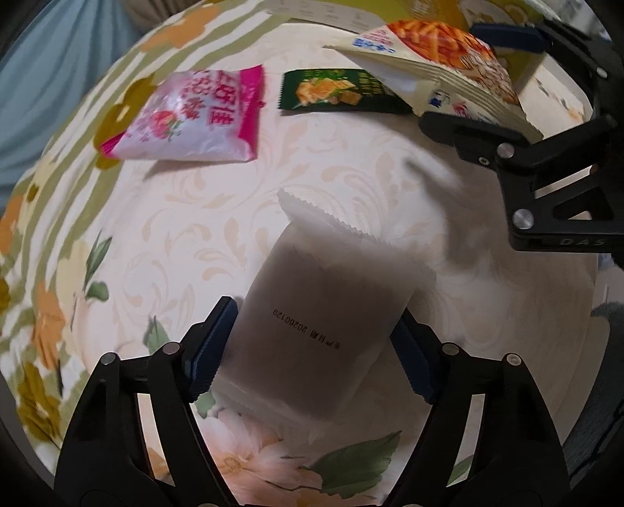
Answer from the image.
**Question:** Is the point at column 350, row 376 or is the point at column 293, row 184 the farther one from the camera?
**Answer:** the point at column 293, row 184

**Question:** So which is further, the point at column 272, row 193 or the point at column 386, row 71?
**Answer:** the point at column 272, row 193

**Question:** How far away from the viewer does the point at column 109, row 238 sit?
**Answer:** 142 millimeters

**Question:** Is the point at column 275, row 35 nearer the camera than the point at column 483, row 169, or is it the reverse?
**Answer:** the point at column 483, row 169

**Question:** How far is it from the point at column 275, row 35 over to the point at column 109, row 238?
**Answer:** 261 millimeters

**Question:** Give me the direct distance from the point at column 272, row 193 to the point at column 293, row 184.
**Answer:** 13 millimeters

